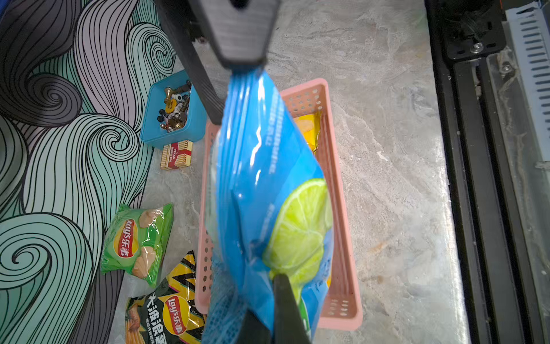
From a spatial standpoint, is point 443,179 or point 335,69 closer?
point 443,179

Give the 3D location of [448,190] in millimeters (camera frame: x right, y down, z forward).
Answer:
(263, 21, 286)

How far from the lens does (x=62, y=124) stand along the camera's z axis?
0.453 m

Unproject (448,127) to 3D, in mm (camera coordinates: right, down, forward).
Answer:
(281, -71, 306)

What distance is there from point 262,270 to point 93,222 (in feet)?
2.041

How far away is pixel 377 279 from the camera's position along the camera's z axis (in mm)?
293

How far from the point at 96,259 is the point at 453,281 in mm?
744

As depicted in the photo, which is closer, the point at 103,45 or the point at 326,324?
the point at 326,324

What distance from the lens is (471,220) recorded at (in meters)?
0.271

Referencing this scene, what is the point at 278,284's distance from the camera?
81mm

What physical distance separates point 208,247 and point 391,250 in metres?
0.306

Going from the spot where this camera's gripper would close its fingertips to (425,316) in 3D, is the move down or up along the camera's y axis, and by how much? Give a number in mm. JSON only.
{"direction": "down", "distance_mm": 129}

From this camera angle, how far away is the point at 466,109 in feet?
0.990

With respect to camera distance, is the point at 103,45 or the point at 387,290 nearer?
the point at 387,290

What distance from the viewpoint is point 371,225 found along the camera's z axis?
31.5 centimetres

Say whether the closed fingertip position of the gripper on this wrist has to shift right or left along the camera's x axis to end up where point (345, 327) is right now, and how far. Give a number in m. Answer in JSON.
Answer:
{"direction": "right", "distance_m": 0.093}

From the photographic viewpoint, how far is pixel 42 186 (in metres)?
0.421

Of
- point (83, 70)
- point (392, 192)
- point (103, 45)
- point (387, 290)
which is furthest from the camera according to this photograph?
point (103, 45)

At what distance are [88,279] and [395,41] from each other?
33.97 inches

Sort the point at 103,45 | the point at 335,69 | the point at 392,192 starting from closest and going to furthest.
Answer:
the point at 392,192 < the point at 335,69 < the point at 103,45

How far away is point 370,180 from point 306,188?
0.285 metres

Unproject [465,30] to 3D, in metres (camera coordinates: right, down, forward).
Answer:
(0.317, -0.221, 0.314)

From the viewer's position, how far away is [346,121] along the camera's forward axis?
14.76 inches

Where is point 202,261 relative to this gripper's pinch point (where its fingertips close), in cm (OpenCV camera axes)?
(-12.1, 9.1, 24.3)

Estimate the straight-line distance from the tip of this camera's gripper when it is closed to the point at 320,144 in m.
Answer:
0.291

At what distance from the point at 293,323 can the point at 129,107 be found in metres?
0.719

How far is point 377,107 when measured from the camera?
0.358 m
